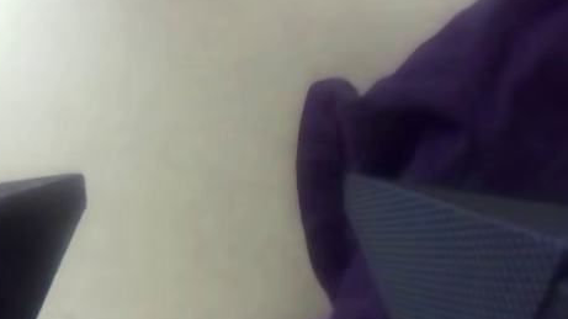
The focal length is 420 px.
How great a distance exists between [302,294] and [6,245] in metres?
0.151

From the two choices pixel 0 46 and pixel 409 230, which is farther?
pixel 0 46

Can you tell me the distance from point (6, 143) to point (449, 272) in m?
0.209

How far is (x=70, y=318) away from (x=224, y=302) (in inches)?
3.26

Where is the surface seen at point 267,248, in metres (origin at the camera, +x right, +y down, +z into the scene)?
(-0.007, 0.042, 0.195)

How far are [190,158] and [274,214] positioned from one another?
0.047 m

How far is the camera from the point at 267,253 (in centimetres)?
19.6

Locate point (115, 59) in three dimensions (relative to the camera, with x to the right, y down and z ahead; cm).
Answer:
(-8.1, -4.7, 18.8)

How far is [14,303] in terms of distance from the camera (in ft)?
0.230

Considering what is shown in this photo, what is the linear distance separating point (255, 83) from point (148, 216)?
0.264ft

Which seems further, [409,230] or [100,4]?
[100,4]

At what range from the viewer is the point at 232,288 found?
0.196 metres

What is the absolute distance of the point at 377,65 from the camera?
7.64 inches

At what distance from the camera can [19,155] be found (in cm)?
18.7

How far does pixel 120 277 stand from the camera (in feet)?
0.633

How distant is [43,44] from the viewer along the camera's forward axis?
0.185 metres

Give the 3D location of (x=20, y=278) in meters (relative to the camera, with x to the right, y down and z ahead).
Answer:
(-0.052, 0.027, 0.073)

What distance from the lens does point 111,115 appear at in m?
0.189

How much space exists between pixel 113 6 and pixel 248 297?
0.157m

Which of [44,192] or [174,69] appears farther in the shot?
[174,69]

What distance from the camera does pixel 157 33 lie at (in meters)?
0.188
